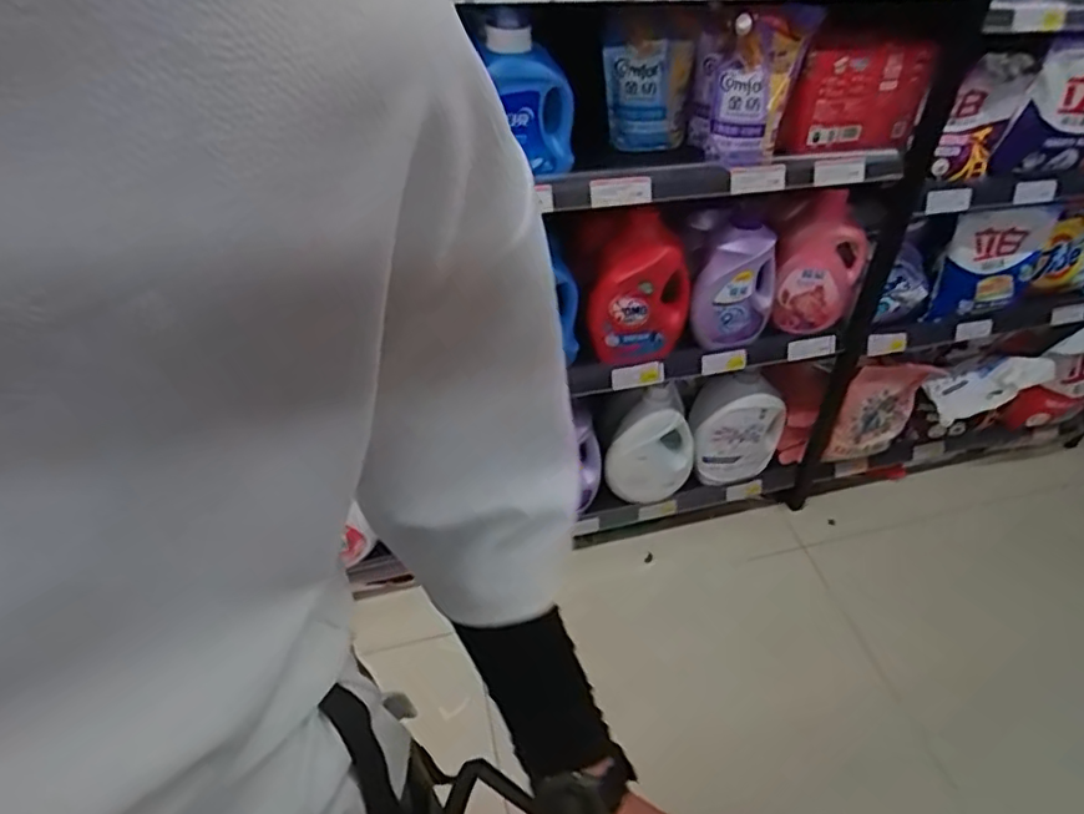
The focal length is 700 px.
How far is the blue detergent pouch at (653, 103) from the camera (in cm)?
109.8
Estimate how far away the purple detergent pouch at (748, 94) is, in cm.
105.0
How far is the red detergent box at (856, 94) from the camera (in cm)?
110.8
